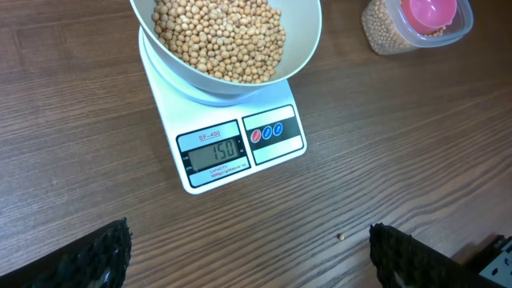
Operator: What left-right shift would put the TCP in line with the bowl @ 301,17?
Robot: Probably 45 mm right.
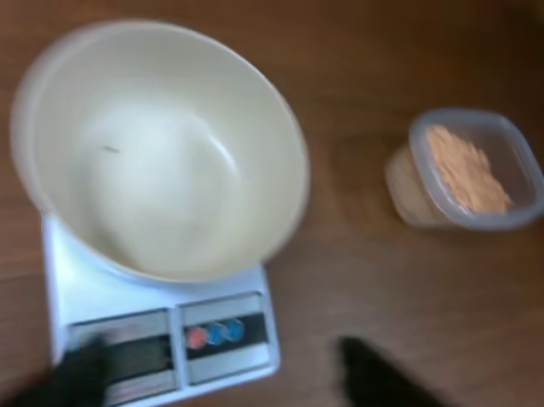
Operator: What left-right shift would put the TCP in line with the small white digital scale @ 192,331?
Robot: Probably 30 mm left.
